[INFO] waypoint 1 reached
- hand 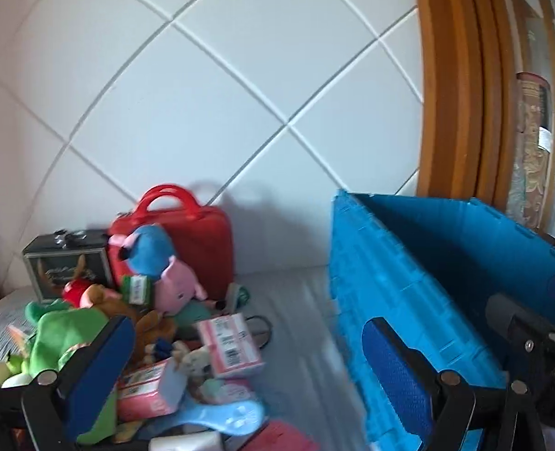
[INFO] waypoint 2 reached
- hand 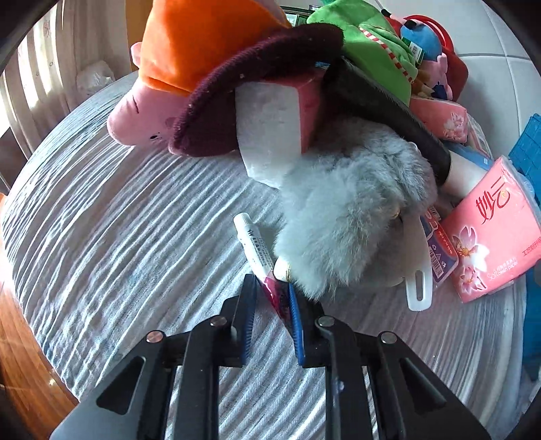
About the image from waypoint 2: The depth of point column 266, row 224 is 0.146 m.
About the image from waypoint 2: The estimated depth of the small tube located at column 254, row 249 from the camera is 0.126 m.
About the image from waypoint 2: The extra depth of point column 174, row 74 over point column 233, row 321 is 0.025 m.
